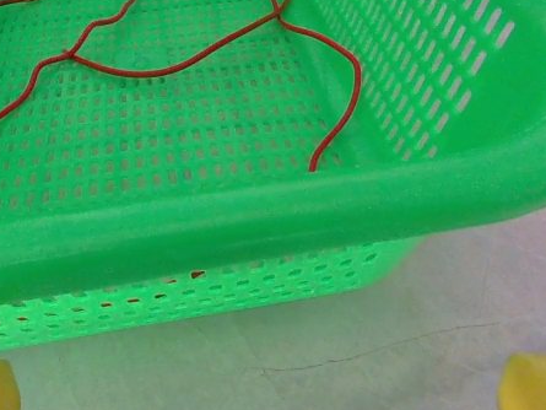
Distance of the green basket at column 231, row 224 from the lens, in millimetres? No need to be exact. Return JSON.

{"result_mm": 87}

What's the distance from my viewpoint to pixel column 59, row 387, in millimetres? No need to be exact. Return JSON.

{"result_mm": 153}

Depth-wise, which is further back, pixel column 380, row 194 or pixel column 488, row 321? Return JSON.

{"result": "pixel column 488, row 321"}

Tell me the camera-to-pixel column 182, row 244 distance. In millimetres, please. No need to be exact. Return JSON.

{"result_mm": 86}

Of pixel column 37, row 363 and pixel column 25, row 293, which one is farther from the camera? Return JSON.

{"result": "pixel column 37, row 363"}

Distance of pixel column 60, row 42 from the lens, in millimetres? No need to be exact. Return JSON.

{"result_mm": 266}

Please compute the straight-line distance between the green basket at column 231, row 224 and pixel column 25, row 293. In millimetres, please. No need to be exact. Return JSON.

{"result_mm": 39}

